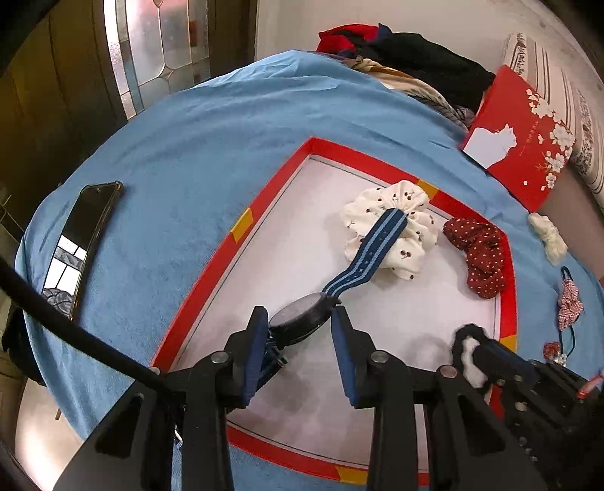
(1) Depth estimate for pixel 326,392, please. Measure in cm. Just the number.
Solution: 12.9
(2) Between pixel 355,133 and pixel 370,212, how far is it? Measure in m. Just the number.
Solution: 0.187
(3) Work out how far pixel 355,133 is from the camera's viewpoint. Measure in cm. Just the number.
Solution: 29.1
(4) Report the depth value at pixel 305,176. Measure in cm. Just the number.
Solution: 22.3
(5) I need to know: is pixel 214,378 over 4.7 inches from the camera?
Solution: no
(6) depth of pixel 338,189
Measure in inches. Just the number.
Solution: 8.6
